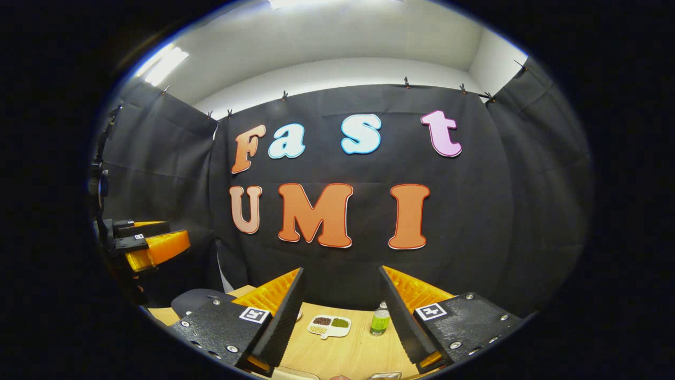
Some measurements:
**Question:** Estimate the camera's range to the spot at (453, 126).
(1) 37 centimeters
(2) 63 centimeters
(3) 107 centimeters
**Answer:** 2

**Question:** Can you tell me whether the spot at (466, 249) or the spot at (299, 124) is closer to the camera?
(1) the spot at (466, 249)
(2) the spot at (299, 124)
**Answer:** 1

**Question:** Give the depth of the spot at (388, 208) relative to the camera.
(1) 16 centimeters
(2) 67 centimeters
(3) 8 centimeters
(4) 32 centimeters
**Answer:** 2

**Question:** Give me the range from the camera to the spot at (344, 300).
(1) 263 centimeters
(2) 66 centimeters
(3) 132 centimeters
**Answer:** 2

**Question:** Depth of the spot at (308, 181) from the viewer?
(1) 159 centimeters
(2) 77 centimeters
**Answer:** 2

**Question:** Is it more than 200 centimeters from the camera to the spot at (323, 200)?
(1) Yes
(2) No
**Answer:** 2

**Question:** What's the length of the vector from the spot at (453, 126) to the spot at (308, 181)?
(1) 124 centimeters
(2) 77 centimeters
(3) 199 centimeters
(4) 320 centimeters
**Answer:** 2

